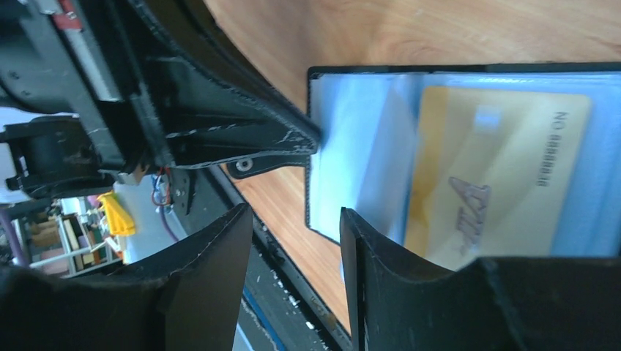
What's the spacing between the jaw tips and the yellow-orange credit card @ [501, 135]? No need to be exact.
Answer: approximately 0.09 metres
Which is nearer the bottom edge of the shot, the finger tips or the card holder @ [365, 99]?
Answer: the finger tips
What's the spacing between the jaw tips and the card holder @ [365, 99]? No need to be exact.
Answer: approximately 0.07 metres
